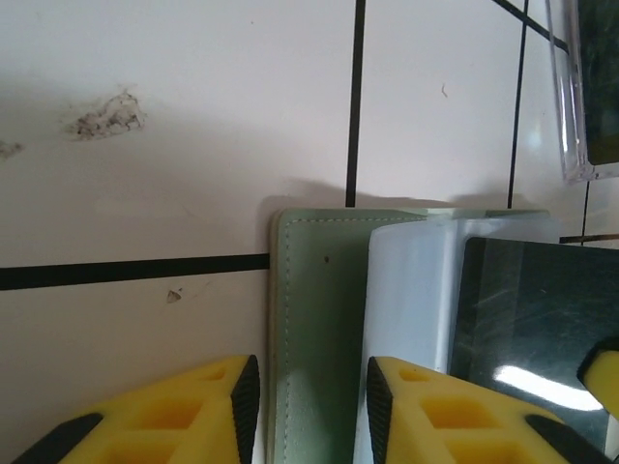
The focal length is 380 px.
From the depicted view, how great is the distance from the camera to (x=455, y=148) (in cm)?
14.3

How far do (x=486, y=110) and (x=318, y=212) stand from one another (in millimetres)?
96

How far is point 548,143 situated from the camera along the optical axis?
0.634 feet

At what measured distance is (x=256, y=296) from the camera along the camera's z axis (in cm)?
9.7

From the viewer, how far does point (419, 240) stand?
0.12 meters

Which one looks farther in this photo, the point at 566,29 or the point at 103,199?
the point at 566,29

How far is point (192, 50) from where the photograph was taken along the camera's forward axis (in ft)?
0.27

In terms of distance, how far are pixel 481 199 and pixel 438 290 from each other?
50 mm

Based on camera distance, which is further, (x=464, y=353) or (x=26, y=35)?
(x=464, y=353)

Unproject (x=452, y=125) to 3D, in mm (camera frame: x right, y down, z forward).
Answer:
(53, -40, 141)

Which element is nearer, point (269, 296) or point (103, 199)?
point (103, 199)

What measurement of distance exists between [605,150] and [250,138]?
19.6 cm

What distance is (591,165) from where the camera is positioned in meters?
0.20

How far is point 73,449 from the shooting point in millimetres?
55

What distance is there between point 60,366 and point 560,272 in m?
0.15

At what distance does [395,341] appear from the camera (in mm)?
119

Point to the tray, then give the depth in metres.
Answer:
(571, 116), 0.197 metres

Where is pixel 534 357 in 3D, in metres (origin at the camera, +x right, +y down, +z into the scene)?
(0.082, 0.044, 0.137)
